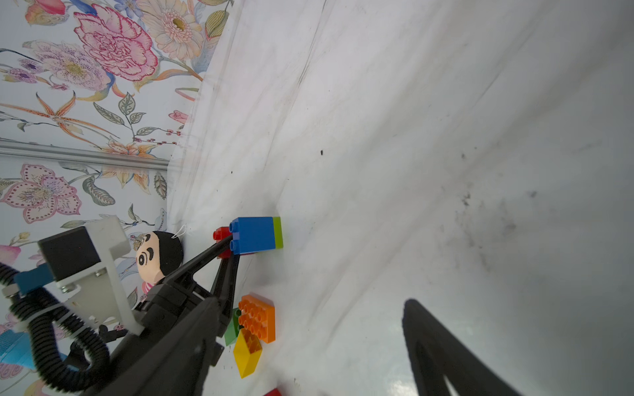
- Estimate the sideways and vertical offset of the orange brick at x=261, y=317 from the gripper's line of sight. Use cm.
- left: 5.2 cm; down: 12.8 cm
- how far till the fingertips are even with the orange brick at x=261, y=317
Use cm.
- 8.9 cm
